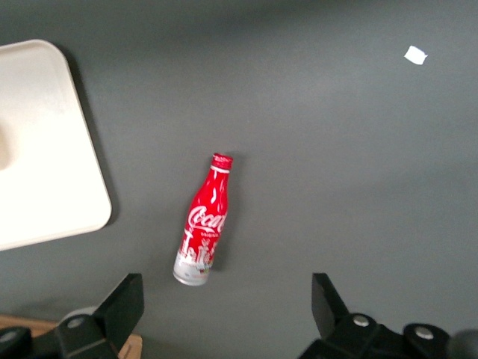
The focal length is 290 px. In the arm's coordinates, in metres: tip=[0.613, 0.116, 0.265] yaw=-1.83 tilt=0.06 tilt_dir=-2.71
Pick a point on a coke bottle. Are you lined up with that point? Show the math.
Coke bottle: at (203, 221)
Where the gripper would land: (229, 183)
Error right in the picture ≈ -0.035 m
Error up in the picture ≈ -0.042 m
Picture right, in the arm's axes = (cos(yaw), sin(yaw)) = (cos(-1.83), sin(-1.83)) = (-0.256, -0.967)
Picture up, in the arm's axes = (-sin(yaw), cos(yaw)) = (0.967, -0.256)
Move = error right × picture right + error up × picture up = -0.035 × (-0.256, -0.967) + (-0.042) × (0.967, -0.256) = (-0.032, 0.045) m
New position = tip + move = (0.613, 0.116) + (-0.032, 0.045) = (0.581, 0.161) m
Distance to move = √((-0.032)² + 0.045²) = 0.055 m
Lined up (within 0.02 m)? 0.055 ≥ 0.02, so no
